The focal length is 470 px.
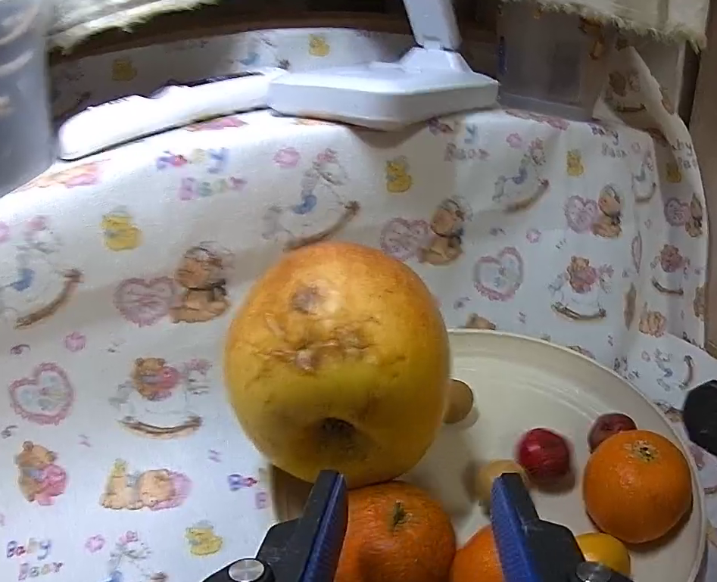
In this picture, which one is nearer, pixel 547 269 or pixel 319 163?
pixel 319 163

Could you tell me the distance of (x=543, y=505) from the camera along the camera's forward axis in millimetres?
180

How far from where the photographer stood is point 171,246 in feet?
0.63

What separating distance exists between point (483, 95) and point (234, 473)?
9.83 inches

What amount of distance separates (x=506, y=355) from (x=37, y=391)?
255 millimetres

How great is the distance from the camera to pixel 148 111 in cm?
20.8

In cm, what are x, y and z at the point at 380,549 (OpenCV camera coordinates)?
(0.6, 8.3, 13.4)

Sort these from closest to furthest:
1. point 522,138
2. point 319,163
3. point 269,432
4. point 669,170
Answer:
1. point 269,432
2. point 319,163
3. point 522,138
4. point 669,170

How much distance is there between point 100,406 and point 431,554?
0.17 metres

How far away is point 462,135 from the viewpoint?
0.774ft

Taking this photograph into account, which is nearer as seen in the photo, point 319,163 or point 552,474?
point 552,474

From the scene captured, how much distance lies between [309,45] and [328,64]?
0.02 metres

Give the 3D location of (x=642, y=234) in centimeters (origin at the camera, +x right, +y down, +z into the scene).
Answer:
(22.0, -5.2, 31.6)

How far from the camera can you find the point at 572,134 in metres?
0.27

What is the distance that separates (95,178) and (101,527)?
0.16m

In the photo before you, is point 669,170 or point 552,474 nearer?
point 552,474

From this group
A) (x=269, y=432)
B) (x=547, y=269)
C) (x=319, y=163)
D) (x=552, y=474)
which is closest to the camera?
(x=269, y=432)

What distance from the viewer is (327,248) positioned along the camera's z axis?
16.5 cm

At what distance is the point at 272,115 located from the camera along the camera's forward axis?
0.23m

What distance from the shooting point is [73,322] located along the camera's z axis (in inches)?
7.21

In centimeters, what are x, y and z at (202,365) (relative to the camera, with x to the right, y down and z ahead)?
(-7.8, 3.4, 21.9)

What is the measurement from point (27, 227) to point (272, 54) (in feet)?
0.63

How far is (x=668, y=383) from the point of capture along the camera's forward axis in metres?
0.29
